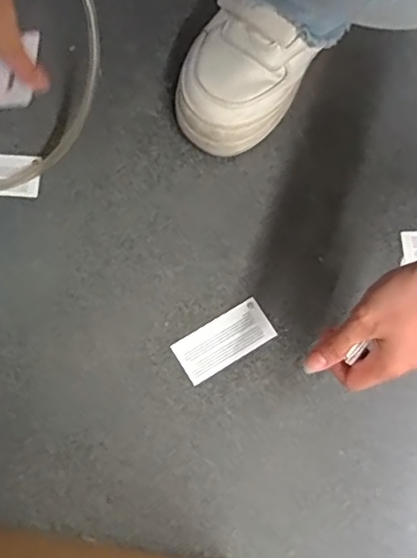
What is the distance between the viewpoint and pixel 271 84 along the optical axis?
500mm

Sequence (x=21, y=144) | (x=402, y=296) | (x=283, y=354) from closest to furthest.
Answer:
1. (x=402, y=296)
2. (x=283, y=354)
3. (x=21, y=144)

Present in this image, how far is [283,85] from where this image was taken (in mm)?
508

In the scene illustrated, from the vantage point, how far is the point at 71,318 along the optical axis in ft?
1.589

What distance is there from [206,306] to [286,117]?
0.644ft

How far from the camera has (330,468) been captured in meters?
0.457

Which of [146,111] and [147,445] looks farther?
[146,111]

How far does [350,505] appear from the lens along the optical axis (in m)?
0.446

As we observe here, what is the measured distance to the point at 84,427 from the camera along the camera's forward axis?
457mm

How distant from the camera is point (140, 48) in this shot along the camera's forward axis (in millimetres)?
574

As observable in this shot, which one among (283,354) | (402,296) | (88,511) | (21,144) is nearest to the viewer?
(402,296)

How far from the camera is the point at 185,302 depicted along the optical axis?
494 millimetres

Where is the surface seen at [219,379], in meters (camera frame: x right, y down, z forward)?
(0.009, 0.086, 0.474)

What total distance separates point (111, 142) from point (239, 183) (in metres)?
0.126

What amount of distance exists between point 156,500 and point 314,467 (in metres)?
0.132

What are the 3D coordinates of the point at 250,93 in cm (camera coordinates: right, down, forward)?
(3.5, -15.5, 49.8)

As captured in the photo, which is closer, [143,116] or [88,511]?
[88,511]

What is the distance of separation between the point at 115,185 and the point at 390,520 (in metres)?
0.372

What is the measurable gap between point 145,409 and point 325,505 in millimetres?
166

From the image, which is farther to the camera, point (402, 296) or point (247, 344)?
point (247, 344)

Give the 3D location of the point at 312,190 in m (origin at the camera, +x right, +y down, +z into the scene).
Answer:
(0.095, -0.079, 0.532)

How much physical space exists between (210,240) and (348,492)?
0.245 m

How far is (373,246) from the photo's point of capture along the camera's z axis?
0.519m
